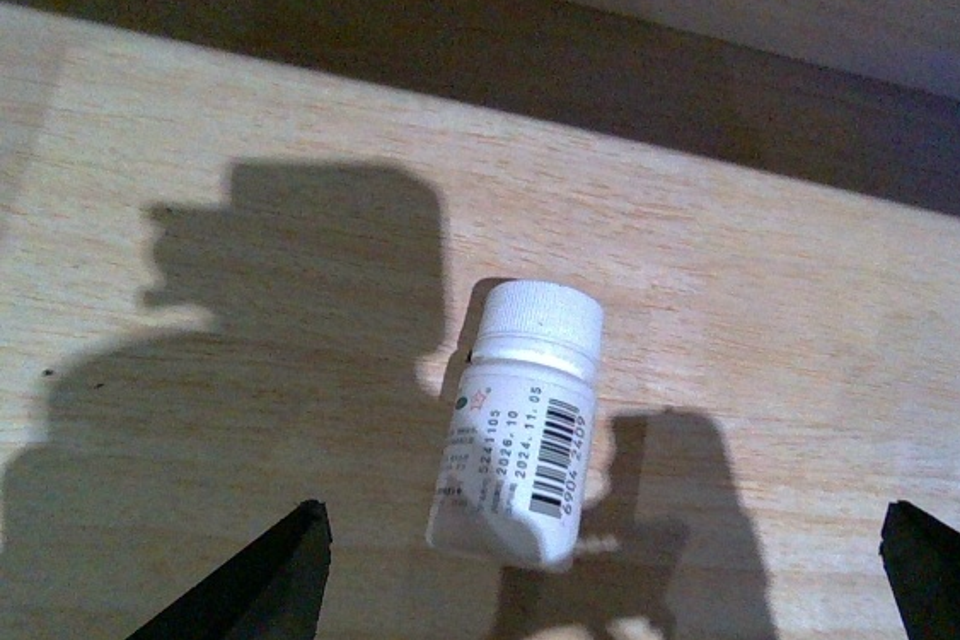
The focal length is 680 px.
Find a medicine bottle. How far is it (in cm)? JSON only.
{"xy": [520, 425], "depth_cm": 12.8}
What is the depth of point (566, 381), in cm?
13.4
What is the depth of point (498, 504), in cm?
12.4
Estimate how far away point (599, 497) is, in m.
0.15
